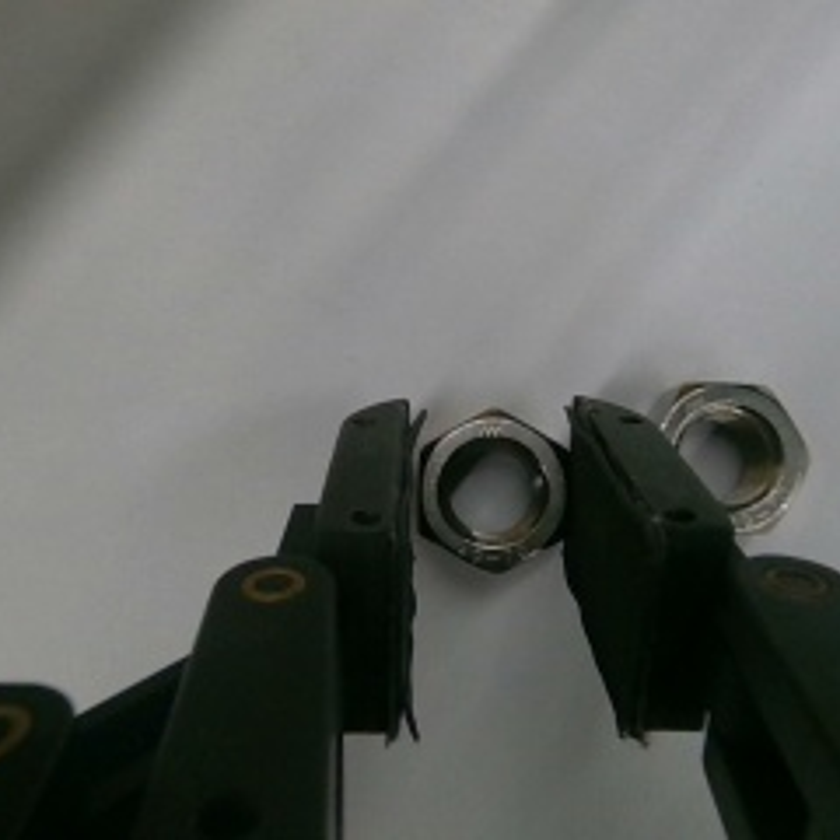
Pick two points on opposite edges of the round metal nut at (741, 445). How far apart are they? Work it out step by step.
True size ~ 2.1 cm
Opposite edges: (695, 382), (785, 503)
Size in the image = sqrt((785 - 695)**2 + (503 - 382)**2) = 151 px
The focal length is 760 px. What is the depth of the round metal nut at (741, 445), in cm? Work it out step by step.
Distance = focal length * true size / size in the image = 760 * 2.1 / 151 = 10.6 cm
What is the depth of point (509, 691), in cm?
11.3
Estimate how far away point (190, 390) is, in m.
0.118
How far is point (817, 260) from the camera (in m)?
0.118
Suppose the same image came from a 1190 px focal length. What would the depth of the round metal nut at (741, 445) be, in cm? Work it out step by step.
Distance = focal length * true size / size in the image = 1190 * 2.1 / 151 = 16.5 cm
